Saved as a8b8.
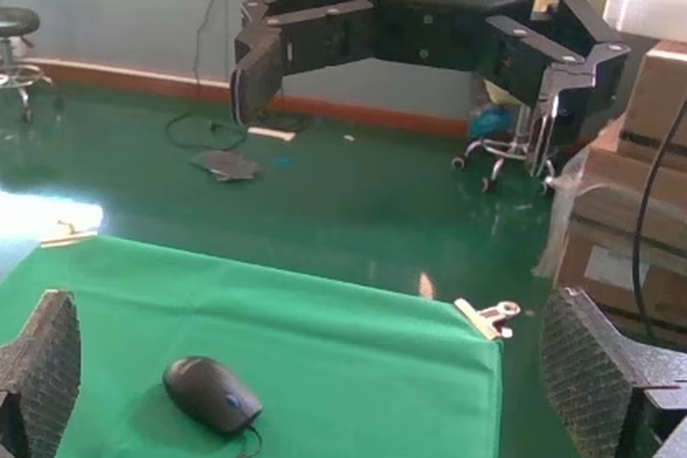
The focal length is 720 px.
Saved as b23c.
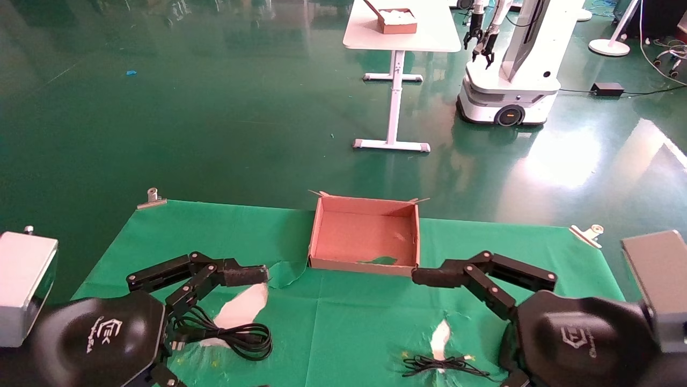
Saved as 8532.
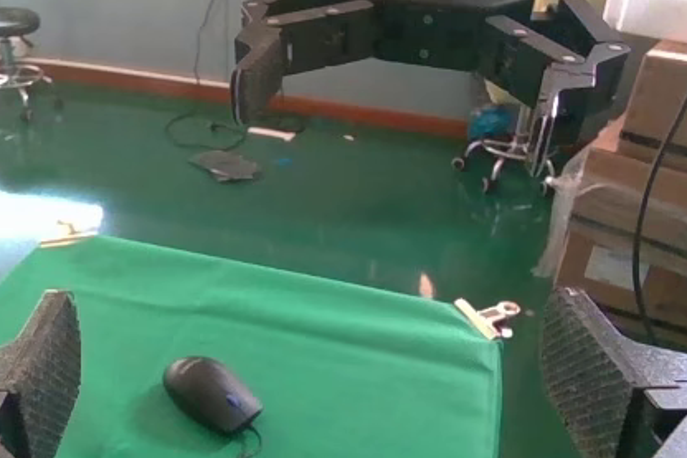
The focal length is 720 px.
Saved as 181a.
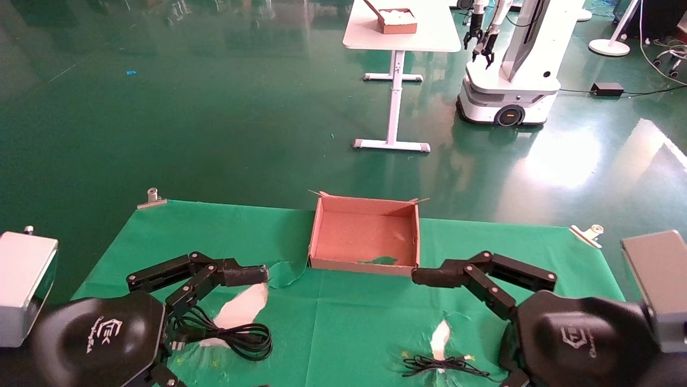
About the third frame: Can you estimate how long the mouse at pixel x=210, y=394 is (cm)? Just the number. 9.6
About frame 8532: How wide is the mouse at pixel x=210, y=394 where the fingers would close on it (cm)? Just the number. 6.0
